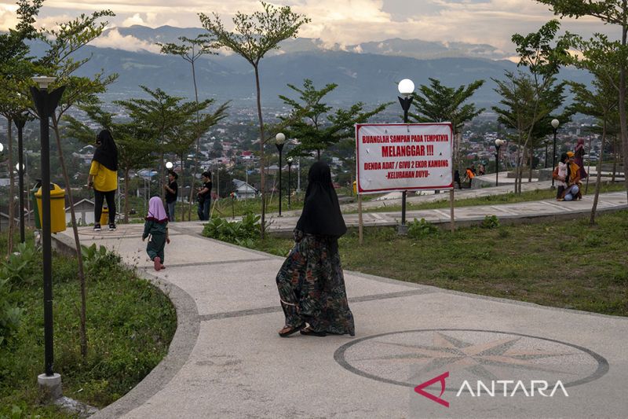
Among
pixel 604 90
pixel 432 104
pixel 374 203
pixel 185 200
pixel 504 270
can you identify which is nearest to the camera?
pixel 504 270

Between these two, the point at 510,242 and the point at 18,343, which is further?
the point at 510,242

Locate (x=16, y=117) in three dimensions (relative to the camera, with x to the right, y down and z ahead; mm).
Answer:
(-5335, -1649, 14062)

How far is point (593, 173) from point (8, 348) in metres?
30.7

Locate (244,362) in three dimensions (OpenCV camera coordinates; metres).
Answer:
(-0.57, 1.24, 6.40)

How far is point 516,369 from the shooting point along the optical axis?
20.0 ft

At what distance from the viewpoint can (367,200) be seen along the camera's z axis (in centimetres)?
3272

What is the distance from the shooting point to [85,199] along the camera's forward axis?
5169cm

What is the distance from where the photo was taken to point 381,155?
14.6m

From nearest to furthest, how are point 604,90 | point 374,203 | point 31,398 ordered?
1. point 31,398
2. point 604,90
3. point 374,203

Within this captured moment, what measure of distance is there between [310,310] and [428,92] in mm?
36050

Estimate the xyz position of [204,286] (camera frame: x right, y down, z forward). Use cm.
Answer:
(-135, 95, 963)

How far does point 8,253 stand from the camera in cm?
1505

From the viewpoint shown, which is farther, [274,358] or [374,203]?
[374,203]

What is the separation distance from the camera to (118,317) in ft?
27.0

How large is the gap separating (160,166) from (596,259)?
24234mm

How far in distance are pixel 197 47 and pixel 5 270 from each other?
25.7 meters

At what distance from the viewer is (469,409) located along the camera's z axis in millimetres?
5227

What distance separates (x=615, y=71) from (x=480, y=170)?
34653mm

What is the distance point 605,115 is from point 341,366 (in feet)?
43.1

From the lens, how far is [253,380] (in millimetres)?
5887

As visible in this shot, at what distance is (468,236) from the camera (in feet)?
48.9

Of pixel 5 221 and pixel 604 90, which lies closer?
pixel 604 90
